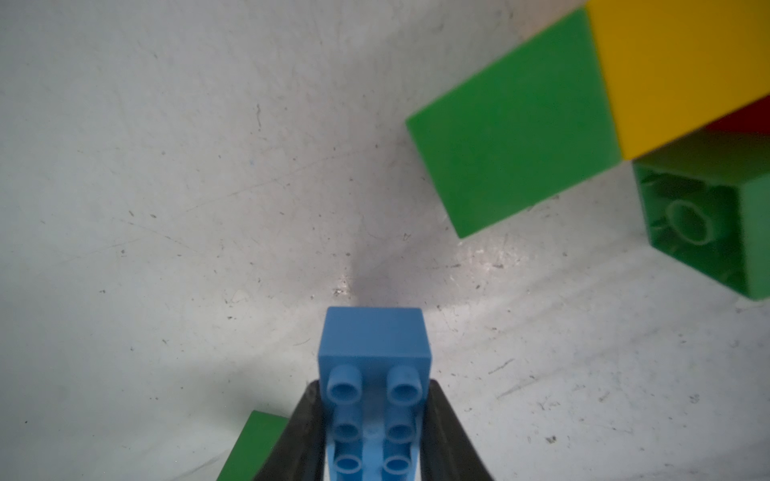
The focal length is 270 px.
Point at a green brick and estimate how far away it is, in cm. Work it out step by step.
Location: (514, 137)
Opposite edges: (493, 63), (555, 193)
Span in pixels = √((555 − 493)² + (193 − 63)²) = 144 px
True span ≈ 3.1 cm
Distance from the camera = focal length × true span / span in pixels = 270 × 3.1 / 144 = 5.8 cm
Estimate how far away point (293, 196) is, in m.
0.105
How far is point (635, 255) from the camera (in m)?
0.098
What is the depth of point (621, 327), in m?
0.110
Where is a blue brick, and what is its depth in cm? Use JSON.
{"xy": [375, 349], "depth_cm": 7.9}
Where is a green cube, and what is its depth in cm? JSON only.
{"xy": [263, 428], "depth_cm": 15.0}
